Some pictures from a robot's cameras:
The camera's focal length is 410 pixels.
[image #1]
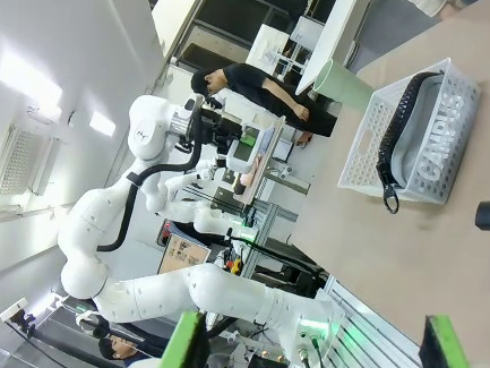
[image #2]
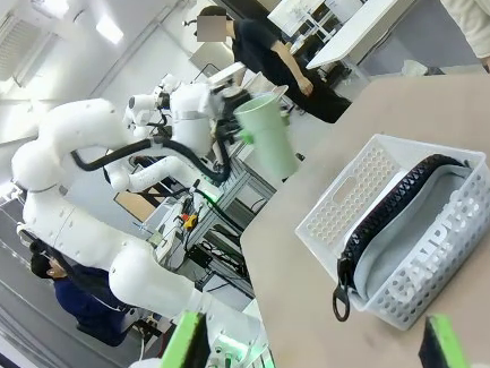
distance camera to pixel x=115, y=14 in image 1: 348 cm.
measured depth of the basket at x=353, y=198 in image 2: 66 cm.
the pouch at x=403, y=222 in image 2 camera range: 42 cm.
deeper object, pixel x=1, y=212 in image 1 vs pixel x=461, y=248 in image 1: Pixel x=1, y=212 in image 1.
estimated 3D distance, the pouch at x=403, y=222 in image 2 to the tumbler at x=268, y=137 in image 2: 41 cm.
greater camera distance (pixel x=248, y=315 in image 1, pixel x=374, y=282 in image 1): Pixel x=248, y=315 in image 1.
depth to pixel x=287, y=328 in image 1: 105 cm.
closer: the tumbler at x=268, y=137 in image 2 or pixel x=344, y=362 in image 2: Pixel x=344, y=362 in image 2.
